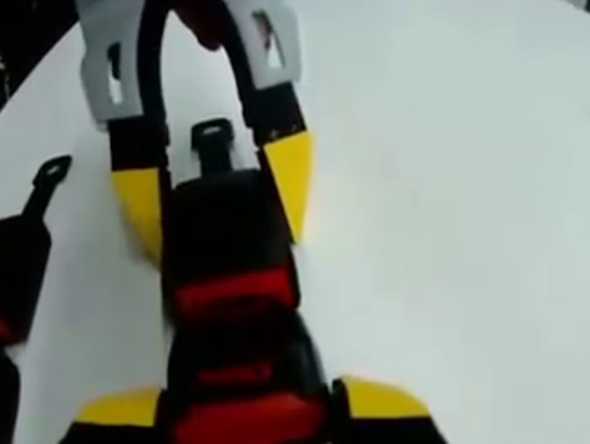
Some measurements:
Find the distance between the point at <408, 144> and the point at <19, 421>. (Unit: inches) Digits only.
10.1

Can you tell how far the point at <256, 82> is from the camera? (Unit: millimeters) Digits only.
150

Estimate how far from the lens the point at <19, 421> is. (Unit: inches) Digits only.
4.4

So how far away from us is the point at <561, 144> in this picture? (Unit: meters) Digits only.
0.232

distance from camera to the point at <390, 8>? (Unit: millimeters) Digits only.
486

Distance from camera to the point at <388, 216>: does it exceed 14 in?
no

